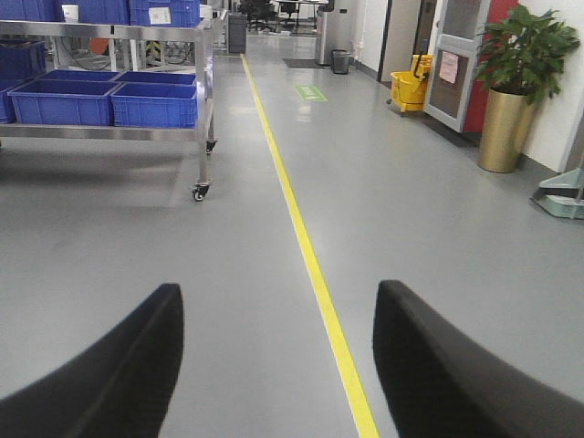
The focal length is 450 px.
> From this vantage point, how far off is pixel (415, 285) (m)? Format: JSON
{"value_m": 1.87}
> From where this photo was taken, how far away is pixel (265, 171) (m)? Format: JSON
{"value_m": 2.87}
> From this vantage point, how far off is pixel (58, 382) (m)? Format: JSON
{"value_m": 0.07}
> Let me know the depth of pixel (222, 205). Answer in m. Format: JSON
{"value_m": 2.39}
